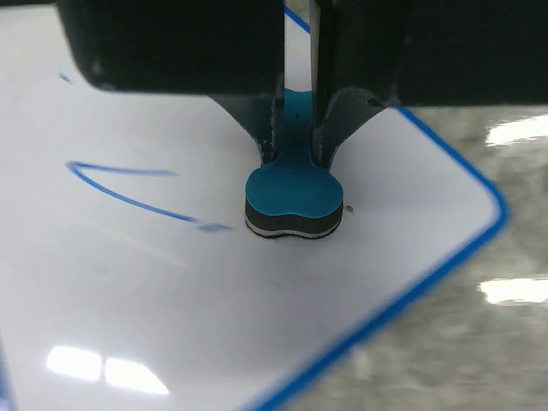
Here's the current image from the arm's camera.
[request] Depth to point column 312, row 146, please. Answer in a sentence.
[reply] The depth of point column 312, row 146 is 11.7 centimetres.
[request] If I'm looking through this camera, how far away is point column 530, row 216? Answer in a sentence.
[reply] In this image, the depth of point column 530, row 216 is roughly 16.8 centimetres.
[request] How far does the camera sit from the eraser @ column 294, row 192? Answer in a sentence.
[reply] The camera is separated from the eraser @ column 294, row 192 by 11.9 centimetres.
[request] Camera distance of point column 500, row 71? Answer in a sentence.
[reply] Point column 500, row 71 lies at roughly 3.3 centimetres from the camera.
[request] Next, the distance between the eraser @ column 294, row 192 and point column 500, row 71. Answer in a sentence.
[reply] Between the eraser @ column 294, row 192 and point column 500, row 71, the distance is 8.8 centimetres.
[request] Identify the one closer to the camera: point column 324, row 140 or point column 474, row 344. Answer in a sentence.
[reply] Out of point column 324, row 140 and point column 474, row 344, closest to the camera is point column 324, row 140.
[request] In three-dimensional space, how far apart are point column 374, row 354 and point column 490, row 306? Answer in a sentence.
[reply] distance from point column 374, row 354 to point column 490, row 306 is roughly 6.5 centimetres
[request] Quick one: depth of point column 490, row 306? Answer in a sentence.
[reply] The depth of point column 490, row 306 is 16.7 centimetres.
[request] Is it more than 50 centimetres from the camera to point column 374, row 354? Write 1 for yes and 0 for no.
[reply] 0
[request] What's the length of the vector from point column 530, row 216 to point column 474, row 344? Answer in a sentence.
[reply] Measured in 3D, the distance from point column 530, row 216 to point column 474, row 344 is 7.1 centimetres.
